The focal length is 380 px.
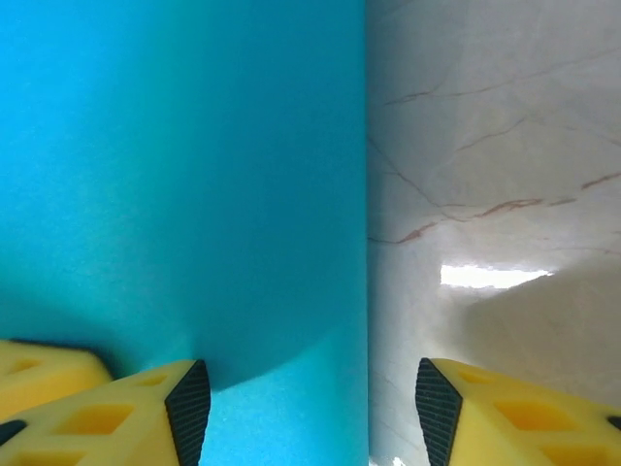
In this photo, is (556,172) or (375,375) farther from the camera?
(375,375)

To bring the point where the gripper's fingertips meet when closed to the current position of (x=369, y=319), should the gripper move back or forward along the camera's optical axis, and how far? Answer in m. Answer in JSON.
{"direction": "forward", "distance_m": 0.025}

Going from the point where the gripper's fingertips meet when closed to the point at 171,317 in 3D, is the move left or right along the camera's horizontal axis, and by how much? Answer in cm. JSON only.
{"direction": "left", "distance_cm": 3.0}

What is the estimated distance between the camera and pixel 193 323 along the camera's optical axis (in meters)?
0.080

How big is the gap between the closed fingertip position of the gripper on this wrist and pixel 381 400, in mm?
50

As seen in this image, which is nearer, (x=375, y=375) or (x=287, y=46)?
(x=287, y=46)

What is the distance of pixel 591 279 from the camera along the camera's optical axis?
6.7 centimetres

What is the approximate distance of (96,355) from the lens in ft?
0.290

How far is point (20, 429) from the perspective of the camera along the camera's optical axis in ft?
0.199

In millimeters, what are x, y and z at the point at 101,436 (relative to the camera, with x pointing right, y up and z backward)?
(-32, -31, -59)

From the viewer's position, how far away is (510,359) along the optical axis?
86 mm

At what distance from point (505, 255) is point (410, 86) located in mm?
39

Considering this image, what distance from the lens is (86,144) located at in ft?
0.214

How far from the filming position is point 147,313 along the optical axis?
80 millimetres

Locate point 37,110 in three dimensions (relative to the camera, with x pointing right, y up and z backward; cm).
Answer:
(-4.5, 2.1, -6.3)

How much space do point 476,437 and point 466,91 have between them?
6.0 centimetres

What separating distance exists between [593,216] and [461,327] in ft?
0.133

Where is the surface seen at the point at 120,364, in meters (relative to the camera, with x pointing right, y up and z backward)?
(-0.043, -0.030, -0.089)

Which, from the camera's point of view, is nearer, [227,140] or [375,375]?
[227,140]

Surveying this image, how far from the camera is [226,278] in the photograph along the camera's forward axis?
0.077 meters

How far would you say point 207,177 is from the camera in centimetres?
6.9

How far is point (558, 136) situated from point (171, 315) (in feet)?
0.260

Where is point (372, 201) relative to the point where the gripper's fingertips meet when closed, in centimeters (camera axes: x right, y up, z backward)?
(1.5, 4.3, -0.4)

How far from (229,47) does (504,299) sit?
73mm

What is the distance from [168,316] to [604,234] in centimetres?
8.2
